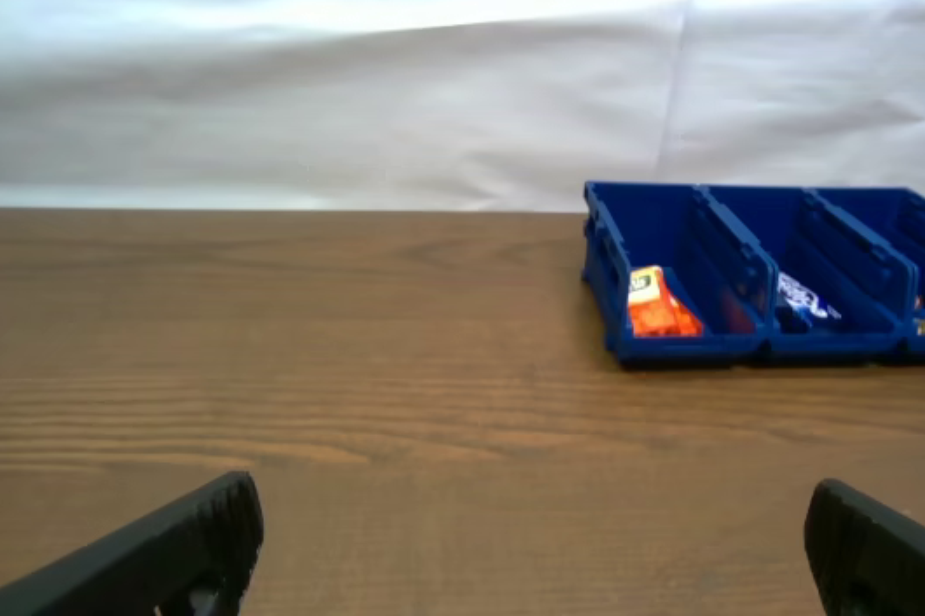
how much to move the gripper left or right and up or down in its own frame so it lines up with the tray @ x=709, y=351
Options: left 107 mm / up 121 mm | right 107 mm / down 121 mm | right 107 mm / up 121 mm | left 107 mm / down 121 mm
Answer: right 107 mm / down 121 mm
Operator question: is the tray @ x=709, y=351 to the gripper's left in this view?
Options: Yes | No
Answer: No
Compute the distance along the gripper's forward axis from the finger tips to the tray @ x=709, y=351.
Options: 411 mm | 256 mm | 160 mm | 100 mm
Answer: 256 mm
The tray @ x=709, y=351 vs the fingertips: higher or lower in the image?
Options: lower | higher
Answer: higher
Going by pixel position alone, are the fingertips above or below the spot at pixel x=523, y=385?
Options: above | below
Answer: below
